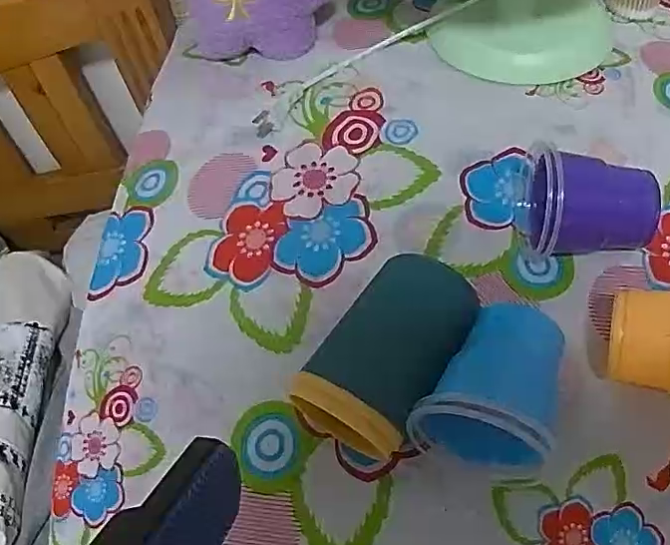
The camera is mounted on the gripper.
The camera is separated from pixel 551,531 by 0.30 m.
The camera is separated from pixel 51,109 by 0.70 m.
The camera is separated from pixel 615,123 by 0.44 m.
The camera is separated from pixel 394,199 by 0.44 m.
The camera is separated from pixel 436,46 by 0.52 m.
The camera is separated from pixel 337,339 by 0.33 m.
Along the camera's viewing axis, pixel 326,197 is 0.45 m out.
